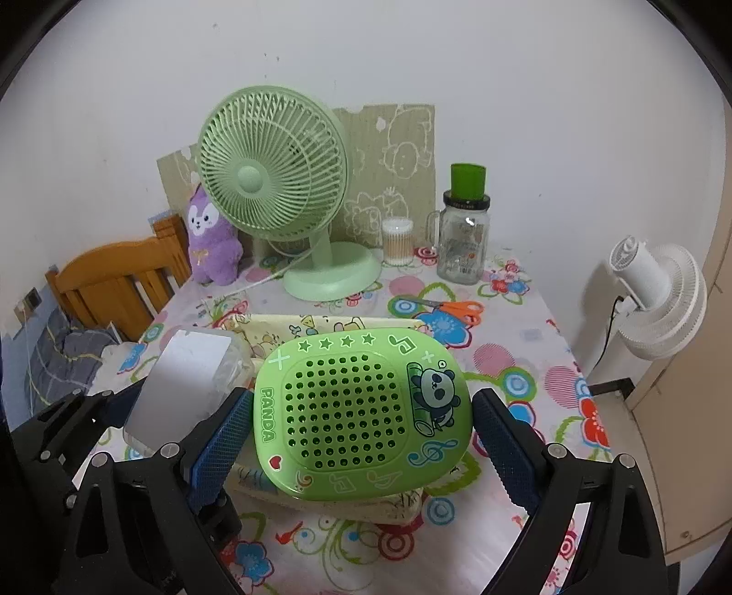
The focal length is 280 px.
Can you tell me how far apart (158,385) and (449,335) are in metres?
0.322

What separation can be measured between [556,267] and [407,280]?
408mm

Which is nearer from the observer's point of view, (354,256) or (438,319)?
(438,319)

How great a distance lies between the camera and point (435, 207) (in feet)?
1.672

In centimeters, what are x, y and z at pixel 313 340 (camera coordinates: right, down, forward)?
(-2.2, 1.2, 12.3)

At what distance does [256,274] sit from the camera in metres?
0.529

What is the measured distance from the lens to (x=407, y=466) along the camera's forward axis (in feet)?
0.307

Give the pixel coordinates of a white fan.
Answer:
(659,293)

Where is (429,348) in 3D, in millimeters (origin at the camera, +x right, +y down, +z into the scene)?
(29, 16, 123)

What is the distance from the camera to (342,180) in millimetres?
296

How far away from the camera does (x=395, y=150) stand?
44.6 centimetres

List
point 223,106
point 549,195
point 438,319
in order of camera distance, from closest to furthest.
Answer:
1. point 223,106
2. point 438,319
3. point 549,195

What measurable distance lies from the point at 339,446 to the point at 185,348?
10.7 centimetres

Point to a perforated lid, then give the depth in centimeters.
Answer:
(362, 412), 10.7 centimeters

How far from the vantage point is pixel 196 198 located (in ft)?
1.509

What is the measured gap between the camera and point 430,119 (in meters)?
0.401

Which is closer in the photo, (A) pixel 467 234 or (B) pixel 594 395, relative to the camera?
(A) pixel 467 234

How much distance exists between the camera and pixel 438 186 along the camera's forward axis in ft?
1.583

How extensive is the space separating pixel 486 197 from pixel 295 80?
0.386m
